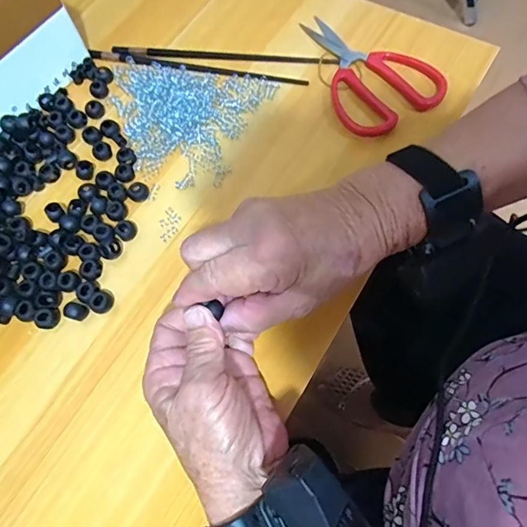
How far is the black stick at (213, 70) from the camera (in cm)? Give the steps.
Endpoints: (90, 53), (308, 81)
True span ~ 22.4 cm
Span in pixels = sqrt((308 - 90)**2 + (81 - 53)**2) = 220 px
Focal length ~ 430 px
Distance from the camera = focal length * true span / span in pixels = 430 * 22.4 / 220 = 43.8 cm
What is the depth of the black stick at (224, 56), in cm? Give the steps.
Endpoints: (111, 50), (339, 61)
True span ~ 23.4 cm
Span in pixels = sqrt((339 - 111)**2 + (61 - 50)**2) = 228 px
Distance from the camera = focal length * true span / span in pixels = 430 * 23.4 / 228 = 44.1 cm
